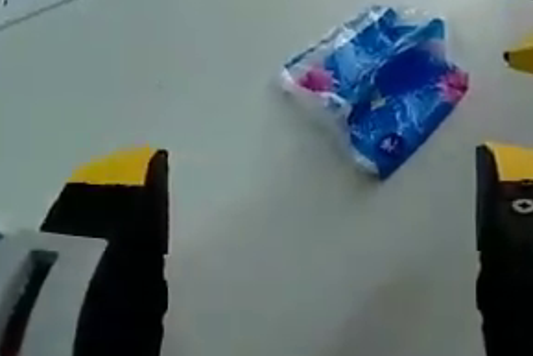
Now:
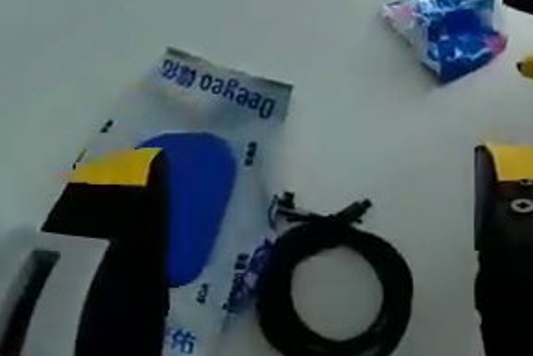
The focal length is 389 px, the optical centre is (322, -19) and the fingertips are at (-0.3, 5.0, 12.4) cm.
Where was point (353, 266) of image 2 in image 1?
out of view
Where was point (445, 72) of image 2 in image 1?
[383, 167]
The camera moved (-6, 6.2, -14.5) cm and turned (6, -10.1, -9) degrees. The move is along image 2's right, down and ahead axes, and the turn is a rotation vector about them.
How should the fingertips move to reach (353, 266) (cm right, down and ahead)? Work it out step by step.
Match in image 1: out of view, so can't triangulate
Depth by eye ≈ 20.5 cm
Right of the camera ≈ 2.0 cm
Down from the camera ≈ 18.7 cm
Offset = (right, down, depth) - fingertips = (2.0, 18.7, 20.5) - (-0.3, 5.0, 12.4) = (2.3, 13.7, 8.1) cm
If I closed now, would that point be between the fingertips? no
